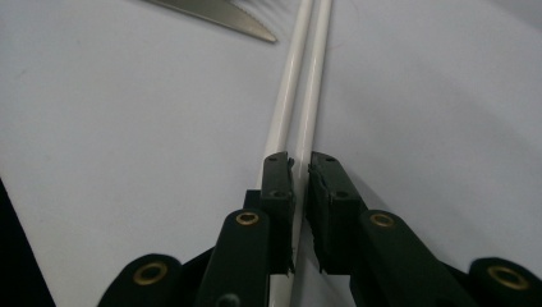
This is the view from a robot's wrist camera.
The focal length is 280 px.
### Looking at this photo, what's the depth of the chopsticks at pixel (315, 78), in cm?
I'd estimate 12.7 cm.

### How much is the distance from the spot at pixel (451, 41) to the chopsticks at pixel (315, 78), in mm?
Roughly 64 mm.

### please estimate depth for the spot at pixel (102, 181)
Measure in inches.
It's roughly 4.9 in from the lens.

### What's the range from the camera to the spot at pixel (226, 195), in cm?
It's 11.5 cm away.

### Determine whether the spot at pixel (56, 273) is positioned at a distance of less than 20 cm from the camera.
yep

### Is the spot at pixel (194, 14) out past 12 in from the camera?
nope

